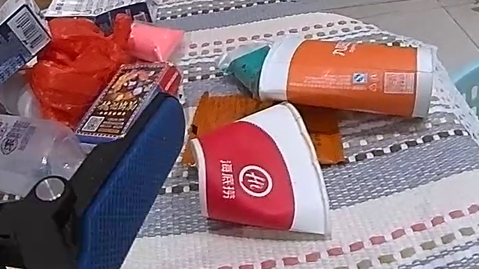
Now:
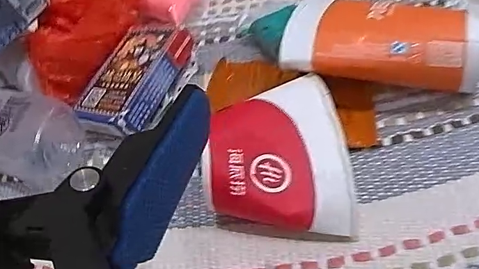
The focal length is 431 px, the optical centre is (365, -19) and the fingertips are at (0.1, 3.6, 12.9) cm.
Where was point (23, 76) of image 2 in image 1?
[23, 104]
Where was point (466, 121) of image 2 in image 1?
[419, 141]
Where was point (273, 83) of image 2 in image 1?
[253, 110]
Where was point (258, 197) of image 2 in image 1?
[246, 201]
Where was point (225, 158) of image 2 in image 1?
[218, 168]
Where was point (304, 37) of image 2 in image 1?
[279, 71]
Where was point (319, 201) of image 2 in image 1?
[298, 205]
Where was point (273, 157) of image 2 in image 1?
[257, 167]
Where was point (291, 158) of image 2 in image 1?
[272, 169]
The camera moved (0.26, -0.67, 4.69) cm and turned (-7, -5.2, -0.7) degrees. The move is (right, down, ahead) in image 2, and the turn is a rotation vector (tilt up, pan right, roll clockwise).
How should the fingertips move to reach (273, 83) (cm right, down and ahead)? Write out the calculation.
Match in image 1: (253, 110)
Lens distortion: too large to triangulate
Depth ≈ 26.3 cm
Right of the camera ≈ -5.9 cm
Down from the camera ≈ 6.5 cm
Offset = (right, down, depth) - fingertips = (-5.9, 6.5, 26.3) - (0.1, 3.6, 12.9) = (-6.0, 2.9, 13.4) cm
Would closing now pinch that exact spot? no
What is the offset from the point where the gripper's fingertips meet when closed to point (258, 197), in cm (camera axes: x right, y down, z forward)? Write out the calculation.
Match in image 1: (246, 201)
Lens distortion: too large to triangulate
Depth ≈ 17.0 cm
Right of the camera ≈ -4.8 cm
Down from the camera ≈ 9.7 cm
Offset = (right, down, depth) - fingertips = (-4.8, 9.7, 17.0) - (0.1, 3.6, 12.9) = (-4.9, 6.1, 4.1) cm
Would closing now pinch that exact spot? no
